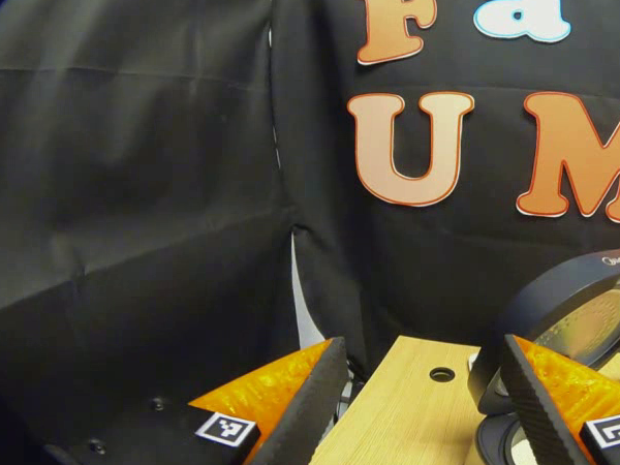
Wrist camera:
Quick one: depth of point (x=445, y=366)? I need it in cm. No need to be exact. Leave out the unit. 65
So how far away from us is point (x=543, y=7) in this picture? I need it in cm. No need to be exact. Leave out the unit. 44
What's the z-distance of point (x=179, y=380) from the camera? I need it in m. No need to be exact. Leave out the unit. 0.67
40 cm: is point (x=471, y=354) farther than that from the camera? yes
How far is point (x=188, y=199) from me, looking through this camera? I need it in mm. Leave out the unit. 714
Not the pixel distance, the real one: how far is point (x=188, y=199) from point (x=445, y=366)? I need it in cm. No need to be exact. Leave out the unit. 71
